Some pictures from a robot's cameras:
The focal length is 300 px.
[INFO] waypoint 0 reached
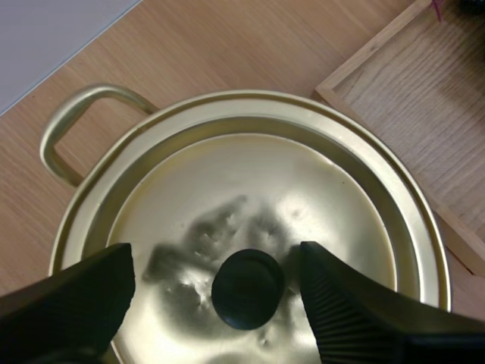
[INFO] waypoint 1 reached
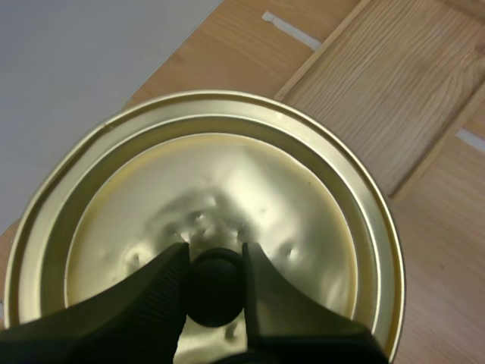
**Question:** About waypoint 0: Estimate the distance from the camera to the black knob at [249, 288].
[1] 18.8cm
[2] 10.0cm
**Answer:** 2

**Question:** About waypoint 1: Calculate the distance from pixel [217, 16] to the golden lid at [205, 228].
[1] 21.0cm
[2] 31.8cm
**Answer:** 2

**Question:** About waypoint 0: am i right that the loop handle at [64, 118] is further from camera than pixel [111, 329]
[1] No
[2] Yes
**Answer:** 2

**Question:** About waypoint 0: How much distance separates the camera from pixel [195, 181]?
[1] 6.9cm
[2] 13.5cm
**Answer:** 2

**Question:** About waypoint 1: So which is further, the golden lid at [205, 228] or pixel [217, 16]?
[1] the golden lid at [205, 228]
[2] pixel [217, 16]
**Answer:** 2

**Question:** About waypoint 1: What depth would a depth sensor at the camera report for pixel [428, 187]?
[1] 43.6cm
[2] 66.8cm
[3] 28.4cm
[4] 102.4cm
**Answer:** 3

